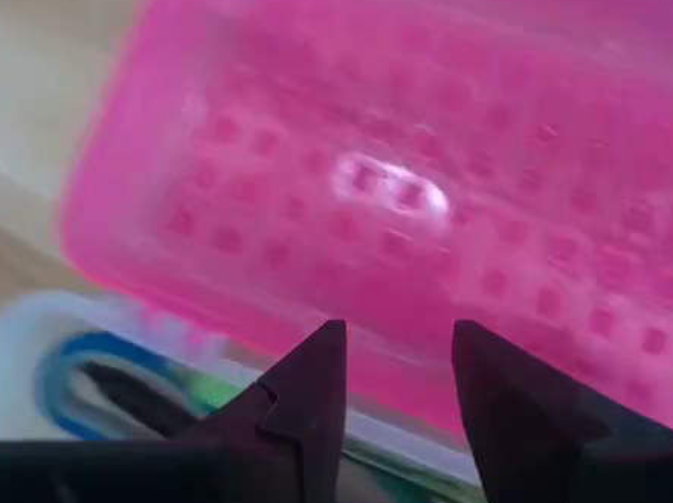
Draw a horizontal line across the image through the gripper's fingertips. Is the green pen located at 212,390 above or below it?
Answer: below
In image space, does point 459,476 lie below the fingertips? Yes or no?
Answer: yes
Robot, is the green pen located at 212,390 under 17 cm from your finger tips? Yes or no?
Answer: yes
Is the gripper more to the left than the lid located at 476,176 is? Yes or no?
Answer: yes
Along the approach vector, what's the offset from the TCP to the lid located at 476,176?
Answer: about 7.2 cm
